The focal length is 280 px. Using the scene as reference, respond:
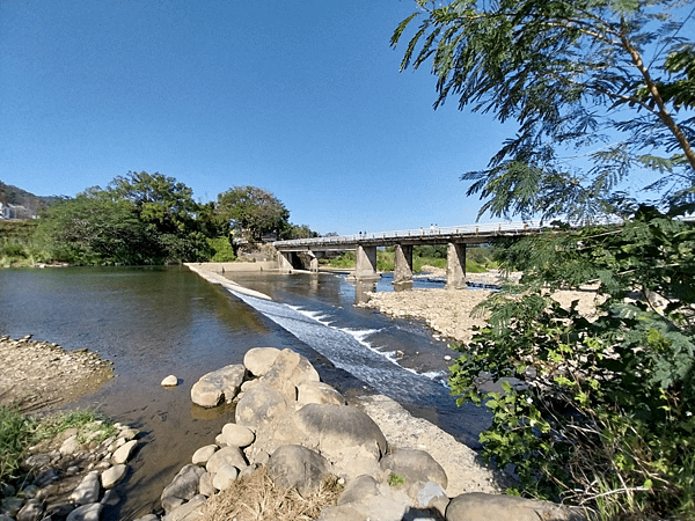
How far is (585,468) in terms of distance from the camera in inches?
80.3

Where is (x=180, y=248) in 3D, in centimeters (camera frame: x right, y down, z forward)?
(-2641, -192, 4369)

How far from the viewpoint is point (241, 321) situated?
11.2 metres

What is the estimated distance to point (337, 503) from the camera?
8.84 feet

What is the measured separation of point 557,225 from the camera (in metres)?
2.28

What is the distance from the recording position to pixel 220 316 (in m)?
11.9

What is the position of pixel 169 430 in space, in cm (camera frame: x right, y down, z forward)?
(-278, 265, 433)

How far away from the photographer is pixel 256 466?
3.26 metres

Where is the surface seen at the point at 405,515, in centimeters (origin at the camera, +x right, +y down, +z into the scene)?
(55, 238, 258)

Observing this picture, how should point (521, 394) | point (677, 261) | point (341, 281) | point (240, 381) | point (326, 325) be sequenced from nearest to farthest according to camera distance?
1. point (677, 261)
2. point (521, 394)
3. point (240, 381)
4. point (326, 325)
5. point (341, 281)

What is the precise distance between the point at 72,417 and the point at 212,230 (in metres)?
50.8

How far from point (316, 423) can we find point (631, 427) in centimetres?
317

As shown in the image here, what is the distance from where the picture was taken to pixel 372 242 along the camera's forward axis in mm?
29266

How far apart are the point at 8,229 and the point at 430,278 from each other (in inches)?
2146

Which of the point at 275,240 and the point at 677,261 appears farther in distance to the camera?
the point at 275,240

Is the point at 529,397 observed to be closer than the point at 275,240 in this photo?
Yes

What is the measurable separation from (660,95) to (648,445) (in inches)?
88.7

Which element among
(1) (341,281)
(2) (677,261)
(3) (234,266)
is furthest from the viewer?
(3) (234,266)

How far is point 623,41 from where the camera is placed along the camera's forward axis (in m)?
2.02

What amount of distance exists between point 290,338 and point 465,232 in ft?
53.2

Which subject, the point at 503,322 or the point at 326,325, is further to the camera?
the point at 326,325

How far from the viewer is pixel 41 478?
3.05 metres

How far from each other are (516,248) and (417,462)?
2.62 metres
